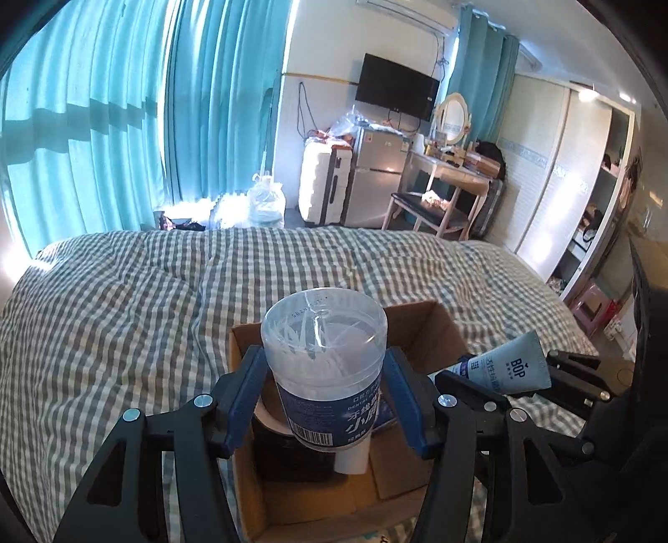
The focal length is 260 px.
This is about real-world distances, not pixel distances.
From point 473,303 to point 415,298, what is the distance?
0.506ft

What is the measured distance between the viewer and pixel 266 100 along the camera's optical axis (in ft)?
5.252

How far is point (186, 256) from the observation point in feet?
1.369

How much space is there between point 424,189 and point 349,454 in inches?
87.82

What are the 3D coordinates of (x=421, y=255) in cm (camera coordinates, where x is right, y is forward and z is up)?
(20.1, 49.8, 6.5)

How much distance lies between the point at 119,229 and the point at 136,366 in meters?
1.263

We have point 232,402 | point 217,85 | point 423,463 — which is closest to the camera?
point 232,402

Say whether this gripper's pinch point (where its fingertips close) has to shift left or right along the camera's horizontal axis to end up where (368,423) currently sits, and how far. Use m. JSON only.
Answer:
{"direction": "right", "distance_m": 0.027}

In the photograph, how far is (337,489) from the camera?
20.3cm

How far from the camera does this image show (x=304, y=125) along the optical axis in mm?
1729

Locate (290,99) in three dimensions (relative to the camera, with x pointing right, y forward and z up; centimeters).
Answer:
(-24.9, 156.6, 142.3)

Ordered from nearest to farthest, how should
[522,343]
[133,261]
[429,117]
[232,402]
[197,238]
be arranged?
[232,402]
[522,343]
[133,261]
[197,238]
[429,117]

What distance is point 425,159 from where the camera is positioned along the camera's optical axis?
179.0 centimetres

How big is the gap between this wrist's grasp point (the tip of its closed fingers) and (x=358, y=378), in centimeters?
2.9

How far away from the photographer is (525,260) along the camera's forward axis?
2006 millimetres

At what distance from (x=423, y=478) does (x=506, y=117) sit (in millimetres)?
3179

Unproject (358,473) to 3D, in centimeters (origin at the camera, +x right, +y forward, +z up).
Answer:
(3.4, 19.8, -17.9)

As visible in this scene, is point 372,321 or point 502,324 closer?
point 372,321

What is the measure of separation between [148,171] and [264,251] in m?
1.627

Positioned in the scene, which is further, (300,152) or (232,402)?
(300,152)

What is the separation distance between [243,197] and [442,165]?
1510 millimetres

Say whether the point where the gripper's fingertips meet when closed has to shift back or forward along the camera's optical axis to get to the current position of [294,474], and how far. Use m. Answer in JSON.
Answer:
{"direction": "forward", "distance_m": 0.064}

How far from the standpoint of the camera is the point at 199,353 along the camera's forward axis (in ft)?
0.950

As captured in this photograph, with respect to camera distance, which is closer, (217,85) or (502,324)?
(502,324)

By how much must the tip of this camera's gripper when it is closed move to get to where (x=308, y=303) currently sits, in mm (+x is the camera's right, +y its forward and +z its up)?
(-7, 2, 26)

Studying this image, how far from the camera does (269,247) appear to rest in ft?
1.513

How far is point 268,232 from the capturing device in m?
0.498
